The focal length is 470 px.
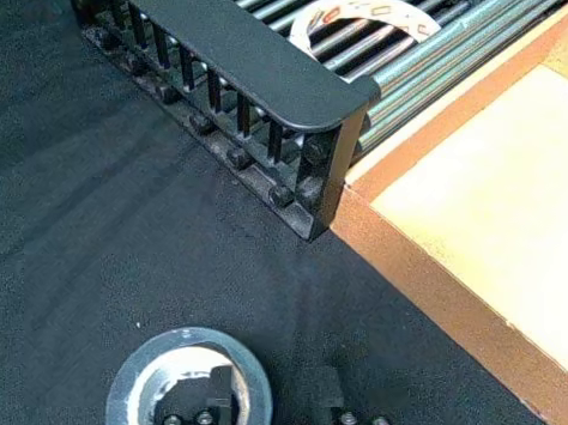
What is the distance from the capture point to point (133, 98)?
0.921 ft

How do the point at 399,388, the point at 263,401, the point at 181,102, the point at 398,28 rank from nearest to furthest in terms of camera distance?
the point at 263,401 → the point at 399,388 → the point at 181,102 → the point at 398,28

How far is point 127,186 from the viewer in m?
0.244

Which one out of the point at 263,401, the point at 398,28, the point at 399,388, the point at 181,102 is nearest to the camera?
the point at 263,401

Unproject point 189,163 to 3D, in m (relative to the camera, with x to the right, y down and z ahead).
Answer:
(-0.051, -0.026, 0.255)

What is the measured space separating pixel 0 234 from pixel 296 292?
5.82 inches

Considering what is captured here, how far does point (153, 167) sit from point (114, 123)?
41 mm

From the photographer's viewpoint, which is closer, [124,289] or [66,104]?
[124,289]

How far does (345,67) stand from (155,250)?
16.1 centimetres

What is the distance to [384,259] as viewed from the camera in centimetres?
21.5

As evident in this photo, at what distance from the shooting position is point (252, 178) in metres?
0.245

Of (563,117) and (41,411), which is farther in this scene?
(563,117)

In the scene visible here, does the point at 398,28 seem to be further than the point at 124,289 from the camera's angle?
Yes

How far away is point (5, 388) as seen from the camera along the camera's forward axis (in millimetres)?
183

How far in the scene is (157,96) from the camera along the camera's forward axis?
27.5cm

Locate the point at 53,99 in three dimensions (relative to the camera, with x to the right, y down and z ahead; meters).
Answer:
(-0.138, -0.067, 0.277)

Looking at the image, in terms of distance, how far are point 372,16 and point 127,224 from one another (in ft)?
0.666

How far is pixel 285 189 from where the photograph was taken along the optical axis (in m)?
0.227

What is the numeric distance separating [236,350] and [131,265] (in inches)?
2.79

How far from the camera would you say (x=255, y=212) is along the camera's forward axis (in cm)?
23.9

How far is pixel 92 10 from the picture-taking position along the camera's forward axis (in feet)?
0.961

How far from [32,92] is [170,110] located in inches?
3.48

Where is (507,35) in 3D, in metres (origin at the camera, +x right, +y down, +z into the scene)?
(0.112, -0.089, 0.249)
